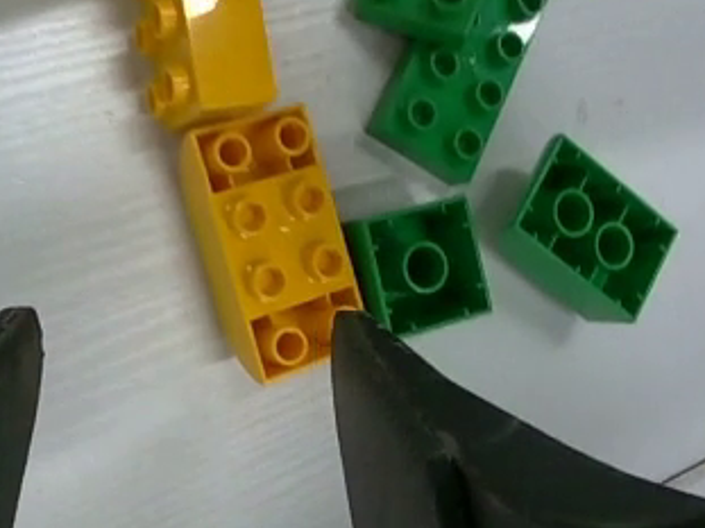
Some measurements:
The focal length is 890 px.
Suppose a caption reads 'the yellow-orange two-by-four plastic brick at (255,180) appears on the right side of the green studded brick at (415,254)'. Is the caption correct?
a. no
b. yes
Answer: a
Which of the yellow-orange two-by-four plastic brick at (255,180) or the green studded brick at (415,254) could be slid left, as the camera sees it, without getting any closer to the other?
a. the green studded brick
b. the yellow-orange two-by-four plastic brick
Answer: b
